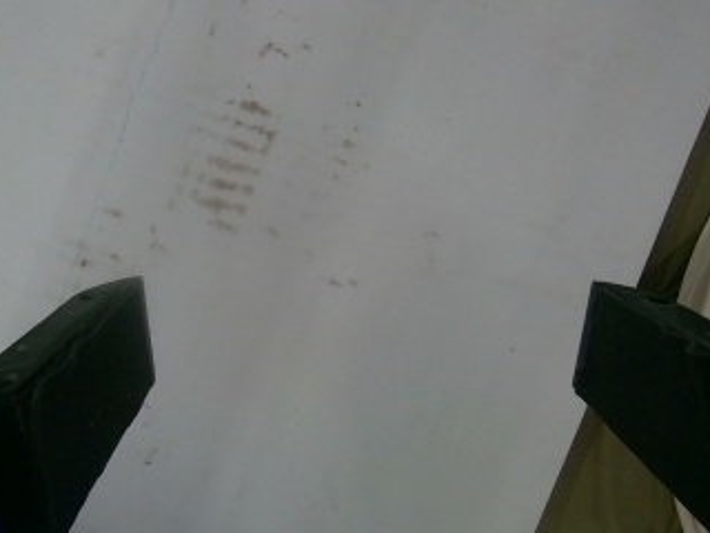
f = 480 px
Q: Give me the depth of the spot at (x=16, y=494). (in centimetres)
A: Close to 5.8 cm.
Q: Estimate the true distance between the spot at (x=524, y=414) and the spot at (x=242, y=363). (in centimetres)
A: Straight line: 16.3 cm.
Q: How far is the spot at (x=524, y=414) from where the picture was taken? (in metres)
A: The camera is 0.285 m from the spot at (x=524, y=414).
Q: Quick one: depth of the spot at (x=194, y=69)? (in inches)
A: Around 10.0 in.
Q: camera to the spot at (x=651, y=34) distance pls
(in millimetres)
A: Depth: 286 mm.
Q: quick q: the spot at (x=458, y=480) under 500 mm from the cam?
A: yes
